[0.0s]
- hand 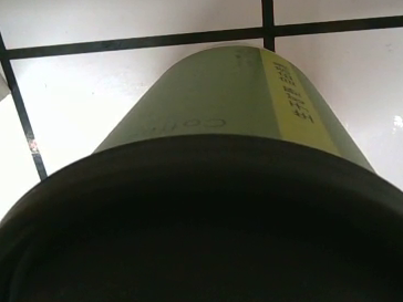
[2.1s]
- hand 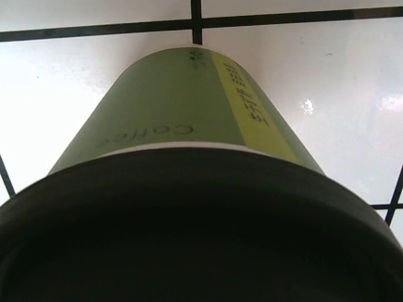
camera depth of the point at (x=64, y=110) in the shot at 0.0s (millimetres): 175
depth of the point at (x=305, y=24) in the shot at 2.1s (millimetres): 145
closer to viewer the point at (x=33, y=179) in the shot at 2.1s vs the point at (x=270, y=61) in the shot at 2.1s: point at (x=270, y=61) in the shot at 2.1s
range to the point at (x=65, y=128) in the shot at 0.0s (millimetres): 180
